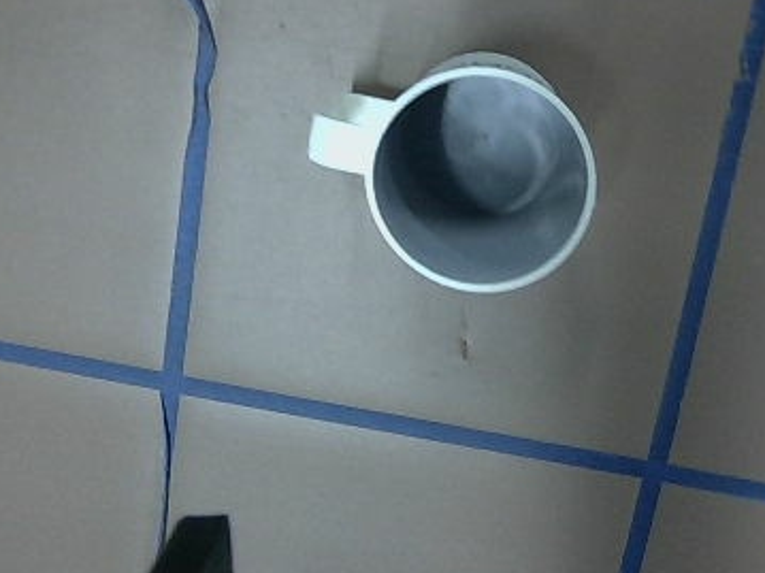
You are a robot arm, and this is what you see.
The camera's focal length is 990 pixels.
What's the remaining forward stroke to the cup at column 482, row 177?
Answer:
30.1 cm
